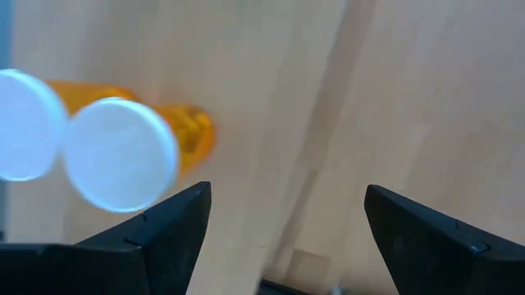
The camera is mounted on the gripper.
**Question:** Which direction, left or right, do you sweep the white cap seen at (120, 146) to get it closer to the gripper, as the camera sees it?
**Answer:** right

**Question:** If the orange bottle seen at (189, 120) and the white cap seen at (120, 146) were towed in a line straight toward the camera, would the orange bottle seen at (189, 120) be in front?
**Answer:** no

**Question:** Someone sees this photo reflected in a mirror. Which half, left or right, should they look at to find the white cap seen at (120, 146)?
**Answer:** right

